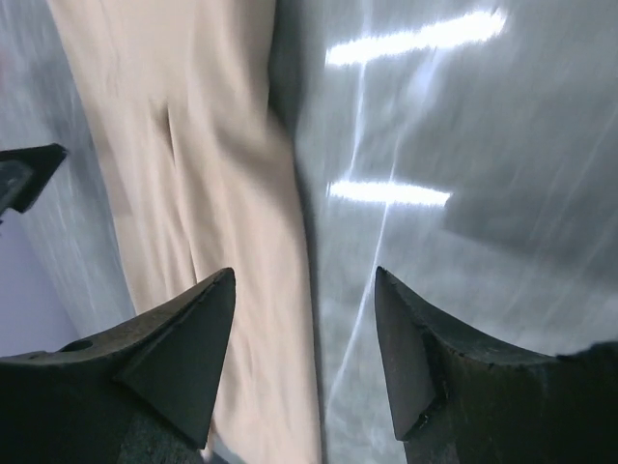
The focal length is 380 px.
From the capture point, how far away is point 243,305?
284mm

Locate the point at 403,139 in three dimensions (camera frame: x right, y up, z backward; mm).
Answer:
(36, 37, -156)

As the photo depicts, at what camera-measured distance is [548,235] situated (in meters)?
0.137

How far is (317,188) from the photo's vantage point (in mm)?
196

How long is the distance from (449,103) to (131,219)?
0.305 metres

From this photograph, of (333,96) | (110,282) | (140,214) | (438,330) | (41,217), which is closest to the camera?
(438,330)

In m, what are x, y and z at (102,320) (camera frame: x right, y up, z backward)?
(-0.330, -0.140, -0.582)

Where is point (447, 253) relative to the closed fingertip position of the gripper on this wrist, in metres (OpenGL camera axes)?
(0.062, 0.008, -0.016)

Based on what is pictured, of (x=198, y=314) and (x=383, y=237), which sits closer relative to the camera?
(x=198, y=314)

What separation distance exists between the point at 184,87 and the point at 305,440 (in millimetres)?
285

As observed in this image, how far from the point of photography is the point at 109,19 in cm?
23.5

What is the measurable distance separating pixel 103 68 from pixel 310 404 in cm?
28.7

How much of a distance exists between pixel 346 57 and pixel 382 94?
2.2 centimetres

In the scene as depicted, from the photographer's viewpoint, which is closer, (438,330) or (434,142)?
(438,330)

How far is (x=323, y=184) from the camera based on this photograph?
7.58 inches

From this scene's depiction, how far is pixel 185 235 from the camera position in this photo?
287 mm

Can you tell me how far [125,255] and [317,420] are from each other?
0.255 meters

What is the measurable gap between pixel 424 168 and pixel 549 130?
46 millimetres

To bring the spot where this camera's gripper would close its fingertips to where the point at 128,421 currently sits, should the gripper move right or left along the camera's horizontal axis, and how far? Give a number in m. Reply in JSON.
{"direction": "left", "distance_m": 0.028}

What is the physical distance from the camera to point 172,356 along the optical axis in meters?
0.086

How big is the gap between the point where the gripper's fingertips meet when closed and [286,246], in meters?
0.072

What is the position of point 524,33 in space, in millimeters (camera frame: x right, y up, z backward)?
(65, 61, -116)

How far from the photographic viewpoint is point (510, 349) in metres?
0.073

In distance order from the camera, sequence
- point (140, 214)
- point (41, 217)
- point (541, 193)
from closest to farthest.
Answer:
point (541, 193)
point (140, 214)
point (41, 217)

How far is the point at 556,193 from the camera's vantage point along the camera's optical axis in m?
0.130

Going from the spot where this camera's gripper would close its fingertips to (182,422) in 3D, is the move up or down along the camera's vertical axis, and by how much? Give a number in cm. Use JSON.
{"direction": "down", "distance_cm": 2.9}

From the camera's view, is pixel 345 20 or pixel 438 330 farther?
pixel 345 20
